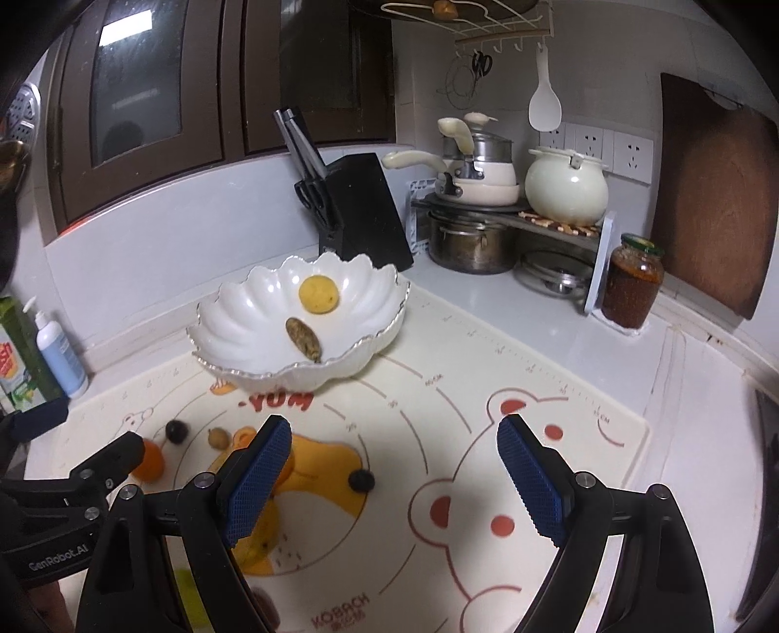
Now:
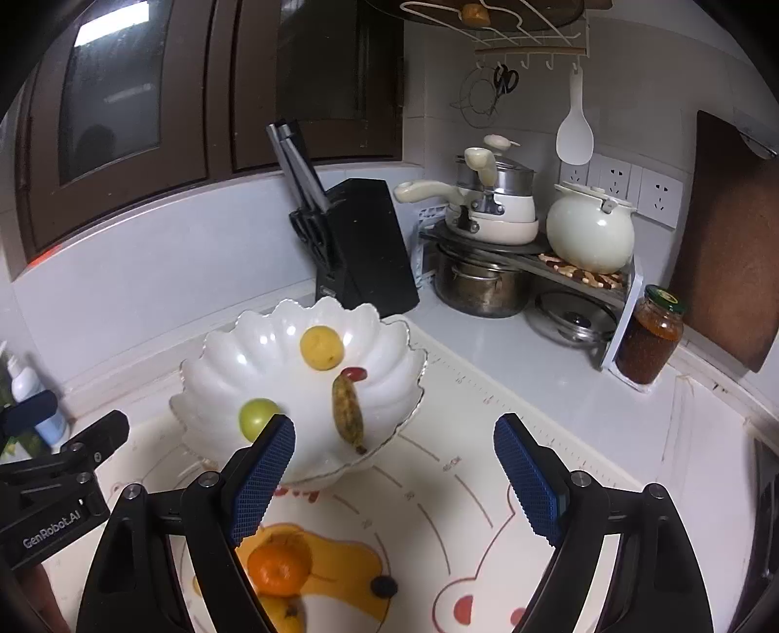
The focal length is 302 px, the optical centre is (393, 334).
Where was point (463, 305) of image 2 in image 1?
[453, 263]
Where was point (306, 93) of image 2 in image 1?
[307, 87]
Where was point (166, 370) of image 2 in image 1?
[183, 324]
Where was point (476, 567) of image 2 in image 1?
[454, 470]
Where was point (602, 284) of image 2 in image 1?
[577, 232]
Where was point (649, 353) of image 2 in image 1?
[630, 295]
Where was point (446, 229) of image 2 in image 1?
[435, 196]
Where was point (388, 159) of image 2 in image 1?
[383, 142]
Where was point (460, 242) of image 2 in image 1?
[447, 205]
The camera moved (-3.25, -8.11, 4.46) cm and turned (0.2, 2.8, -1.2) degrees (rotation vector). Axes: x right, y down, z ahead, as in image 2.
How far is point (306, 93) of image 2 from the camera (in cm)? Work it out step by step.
In image 1: (307, 87)
Lens distortion: too large to triangulate
Estimated depth ≈ 39.3 cm
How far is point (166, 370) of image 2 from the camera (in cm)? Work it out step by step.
In image 1: (183, 324)
Lens distortion: too large to triangulate
Estimated depth ≈ 37.4 cm
